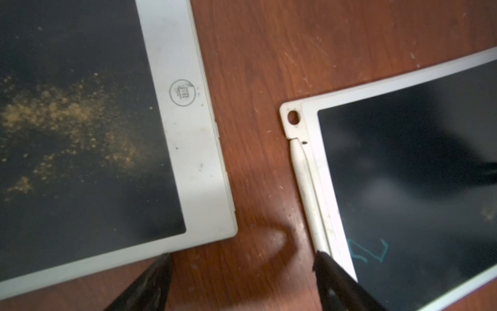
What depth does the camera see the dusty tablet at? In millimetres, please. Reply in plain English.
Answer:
From the lens, the dusty tablet is about 88 millimetres away.
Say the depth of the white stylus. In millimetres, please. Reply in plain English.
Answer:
As far as I can tell, the white stylus is 103 millimetres from the camera.
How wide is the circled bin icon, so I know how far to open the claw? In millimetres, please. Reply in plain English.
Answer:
A gripper closing on the circled bin icon needs an opening of about 14 millimetres.
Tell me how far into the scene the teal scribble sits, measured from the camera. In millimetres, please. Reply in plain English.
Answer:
The distance between the lens and the teal scribble is 110 millimetres.
